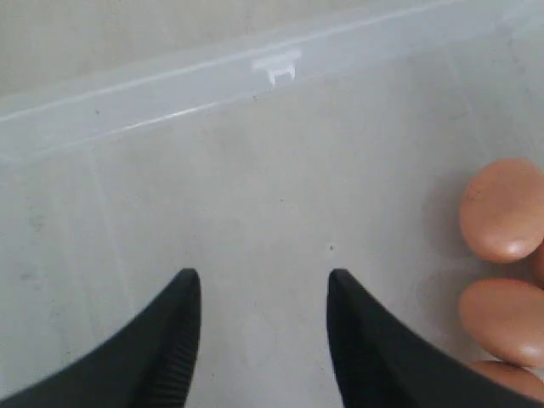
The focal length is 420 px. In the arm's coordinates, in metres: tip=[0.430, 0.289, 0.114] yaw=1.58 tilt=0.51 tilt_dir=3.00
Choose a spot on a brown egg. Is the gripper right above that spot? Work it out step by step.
Brown egg: at (501, 208)
Going straight down, the gripper lands at: (247, 273)
Error right in the picture ~ 0.121 m
Error up in the picture ~ 0.036 m
Picture right, in the arm's axes = (cos(yaw), sin(yaw)) = (cos(1.58), sin(1.58)) = (-0.009, 1.000)
Picture up, in the arm's axes = (-sin(yaw), cos(yaw)) = (-1.000, -0.009)
Move = error right * picture right + error up * picture up = 0.121 * (-0.009, 1.000) + 0.036 * (-1.000, -0.009) = (-0.037, 0.121) m
New position = tip + move = (0.430, 0.289) + (-0.037, 0.121) = (0.393, 0.410) m
Length of the move = sqrt((-0.037)**2 + 0.121**2) = 0.127 m
Lined up (within 0.02 m)? 0.127 >= 0.02, so no
